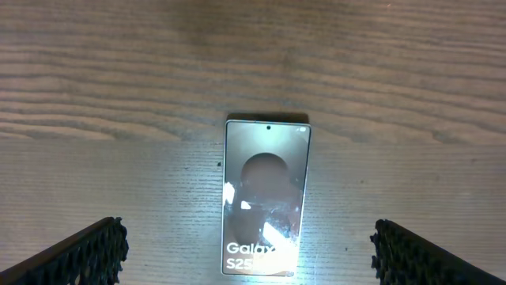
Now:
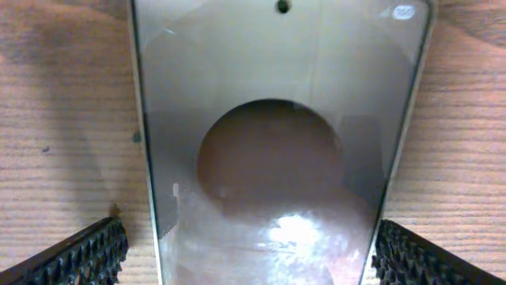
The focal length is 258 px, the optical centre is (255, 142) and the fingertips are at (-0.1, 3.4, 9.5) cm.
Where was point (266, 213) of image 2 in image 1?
[264, 192]
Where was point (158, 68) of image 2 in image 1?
[231, 142]
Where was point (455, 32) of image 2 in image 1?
[321, 133]
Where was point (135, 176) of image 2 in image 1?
[217, 179]
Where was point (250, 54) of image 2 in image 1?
[259, 140]
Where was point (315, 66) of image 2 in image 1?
[278, 144]
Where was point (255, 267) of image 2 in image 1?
[259, 214]
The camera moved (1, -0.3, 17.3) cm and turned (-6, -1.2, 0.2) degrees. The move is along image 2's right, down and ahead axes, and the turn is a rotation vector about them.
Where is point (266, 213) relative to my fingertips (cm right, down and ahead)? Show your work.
In image 1: (264, 192)
Lens distortion: small
With the camera's turn undone = (264, 192) rotated by (6, 1.2, -0.2) degrees = (269, 164)
Shift in y = 164 - 213 = -49 px
Pixels from centre = 164 - 142 = 22 px
Depth = (focal length · move down - pixels from centre · move ahead) / shift = (258 · (-0.3) - 22 · 17.3) / (-49) = (-77.4 - 380.6) / (-49) = -458 / (-49) = 9.3 cm
Right of the camera = (x - centre x) · depth / focal length = (266 - 255) · 9.3 / 258 = 0.4 cm
Down from the camera = (y - centre y) · depth / focal length = (213 - 142) · 9.3 / 258 = 2.6 cm
Offset = (right, down, depth) - fingertips = (0.4, 2.6, 9.3) - (-0.1, 3.4, 9.5) = (0.5, -0.8, -0.2) cm
Between the fingers? yes
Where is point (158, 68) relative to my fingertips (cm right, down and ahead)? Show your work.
In image 1: (231, 142)
Lens distortion: small
With the camera's turn undone = (231, 142) rotated by (6, 1.2, -0.2) degrees = (236, 115)
Shift in x = 236 - 158 = 78 px
Pixels from centre = 236 - 255 = -19 px
Depth = (focal length · move right - pixels from centre · move ahead) / shift = (258 · 1 - (-19) · 17.3) / 78 = (258 - (-328.7)) / 78 = 586.7 / 78 = 7.5 cm
Right of the camera = (x - centre x) · depth / focal length = (158 - 255) · 7.5 / 258 = -2.8 cm
Down from the camera = (y - centre y) · depth / focal length = (68 - 142) · 7.5 / 258 = -2.2 cm
Offset = (right, down, depth) - fingertips = (-2.8, -2.2, 7.5) - (-0.1, 3.4, 9.5) = (-2.7, -5.6, -2.0) cm
Between the fingers? no
